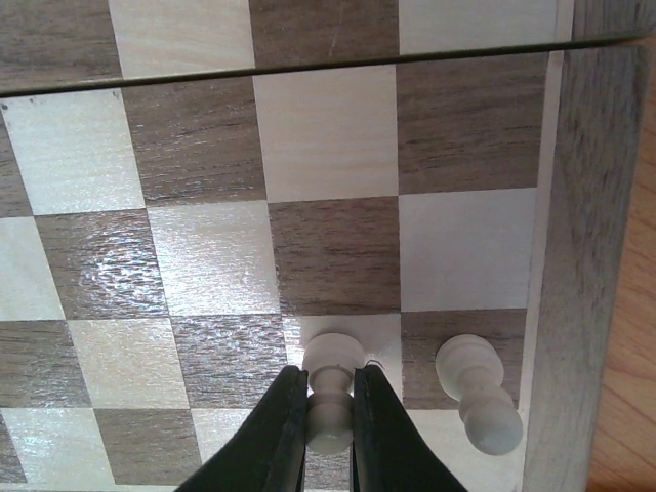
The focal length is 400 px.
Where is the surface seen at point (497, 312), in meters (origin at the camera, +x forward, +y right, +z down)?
(0.099, 0.042, 0.016)

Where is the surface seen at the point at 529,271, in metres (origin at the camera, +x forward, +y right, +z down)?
(0.095, 0.048, 0.006)

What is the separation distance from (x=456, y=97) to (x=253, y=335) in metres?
0.08

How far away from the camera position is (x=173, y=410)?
0.12m

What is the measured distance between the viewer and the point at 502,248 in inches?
3.69

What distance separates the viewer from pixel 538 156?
0.285 ft

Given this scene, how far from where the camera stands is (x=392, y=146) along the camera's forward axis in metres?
0.09

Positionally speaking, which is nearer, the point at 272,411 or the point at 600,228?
the point at 272,411

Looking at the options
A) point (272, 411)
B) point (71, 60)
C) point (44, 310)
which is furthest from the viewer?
point (44, 310)

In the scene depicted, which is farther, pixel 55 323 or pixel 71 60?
pixel 55 323

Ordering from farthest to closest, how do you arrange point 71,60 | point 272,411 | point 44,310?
point 44,310 → point 71,60 → point 272,411

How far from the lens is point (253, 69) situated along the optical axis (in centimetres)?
8.7

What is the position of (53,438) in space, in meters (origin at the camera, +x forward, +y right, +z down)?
(0.125, -0.086, 0.061)

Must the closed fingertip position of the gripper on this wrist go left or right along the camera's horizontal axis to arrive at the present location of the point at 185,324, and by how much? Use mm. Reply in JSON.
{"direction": "left", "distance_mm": 40}

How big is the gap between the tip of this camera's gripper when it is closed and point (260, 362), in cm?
2.4

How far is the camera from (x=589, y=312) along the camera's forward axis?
9.6cm

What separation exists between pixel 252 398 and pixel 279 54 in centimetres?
8.9

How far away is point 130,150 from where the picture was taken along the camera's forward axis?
0.10 metres

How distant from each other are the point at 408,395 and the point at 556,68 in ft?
0.28

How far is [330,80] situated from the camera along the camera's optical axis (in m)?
0.09

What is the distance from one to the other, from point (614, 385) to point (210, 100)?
149 millimetres

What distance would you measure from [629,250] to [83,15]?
0.15m

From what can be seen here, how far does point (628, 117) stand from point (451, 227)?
4.2 cm

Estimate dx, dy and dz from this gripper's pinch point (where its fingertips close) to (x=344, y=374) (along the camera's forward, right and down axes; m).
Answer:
(0.001, 0.003, -0.003)

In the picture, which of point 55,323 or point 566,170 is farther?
point 55,323

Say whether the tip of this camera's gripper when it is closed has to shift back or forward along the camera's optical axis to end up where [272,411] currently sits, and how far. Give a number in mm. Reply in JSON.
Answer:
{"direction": "back", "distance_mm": 26}

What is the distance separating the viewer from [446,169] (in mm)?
90
